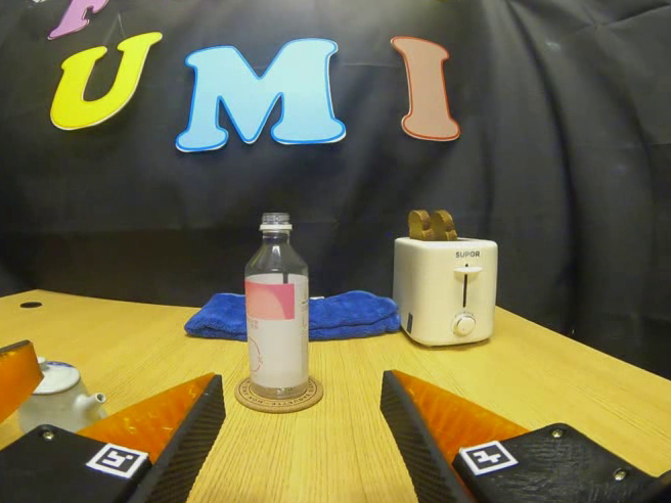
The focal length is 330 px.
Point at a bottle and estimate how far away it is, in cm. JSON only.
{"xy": [278, 268], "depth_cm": 26.8}
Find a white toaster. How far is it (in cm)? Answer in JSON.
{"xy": [446, 270], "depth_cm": 38.3}
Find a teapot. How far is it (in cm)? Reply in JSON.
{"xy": [59, 406], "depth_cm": 14.0}
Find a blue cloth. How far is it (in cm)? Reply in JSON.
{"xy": [355, 314], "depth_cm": 49.8}
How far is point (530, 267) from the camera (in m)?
0.601
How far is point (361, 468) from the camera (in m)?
0.174
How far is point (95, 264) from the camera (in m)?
0.677
